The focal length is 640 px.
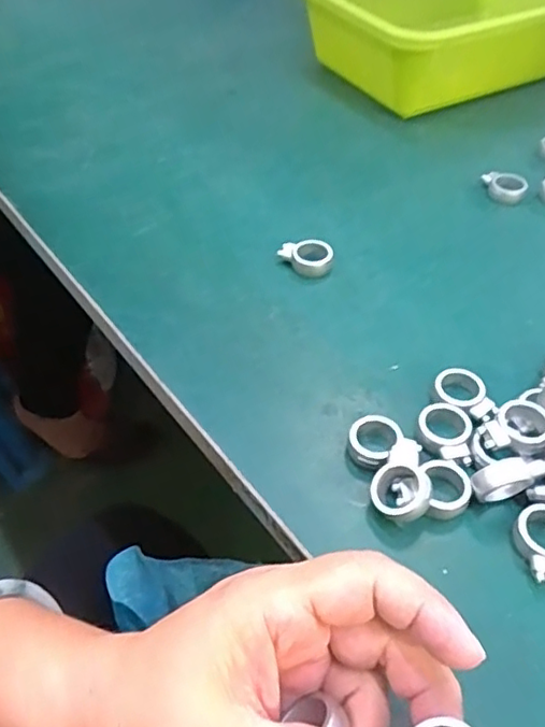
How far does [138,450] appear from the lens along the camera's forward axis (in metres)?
1.161

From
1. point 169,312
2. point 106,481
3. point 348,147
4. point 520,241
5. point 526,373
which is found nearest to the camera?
point 526,373

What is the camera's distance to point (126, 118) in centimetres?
53.7

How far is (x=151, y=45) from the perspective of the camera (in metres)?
0.636

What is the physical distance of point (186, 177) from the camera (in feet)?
1.580

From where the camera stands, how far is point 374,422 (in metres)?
0.307

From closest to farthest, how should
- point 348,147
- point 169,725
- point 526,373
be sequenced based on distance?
point 169,725
point 526,373
point 348,147

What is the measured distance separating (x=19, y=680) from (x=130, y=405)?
95.9cm

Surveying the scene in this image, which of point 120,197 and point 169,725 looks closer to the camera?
point 169,725

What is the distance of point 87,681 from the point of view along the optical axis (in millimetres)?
198

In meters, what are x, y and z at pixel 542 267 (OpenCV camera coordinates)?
(0.173, -0.062, 0.406)

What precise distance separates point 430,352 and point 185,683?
227 millimetres

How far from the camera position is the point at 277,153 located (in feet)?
1.700

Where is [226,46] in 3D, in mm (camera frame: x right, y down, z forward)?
(-46, -318, 652)

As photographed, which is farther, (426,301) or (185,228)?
(185,228)

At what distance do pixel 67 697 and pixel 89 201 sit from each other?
1.092ft

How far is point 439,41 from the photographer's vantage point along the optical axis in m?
0.489

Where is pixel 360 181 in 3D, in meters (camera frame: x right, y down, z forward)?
(0.065, -0.135, 0.474)

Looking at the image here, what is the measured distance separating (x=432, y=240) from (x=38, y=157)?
0.984ft

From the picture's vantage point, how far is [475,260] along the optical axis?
1.363 ft

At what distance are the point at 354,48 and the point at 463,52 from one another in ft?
0.299

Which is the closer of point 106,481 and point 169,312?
point 169,312

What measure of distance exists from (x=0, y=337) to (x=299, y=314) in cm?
82.7
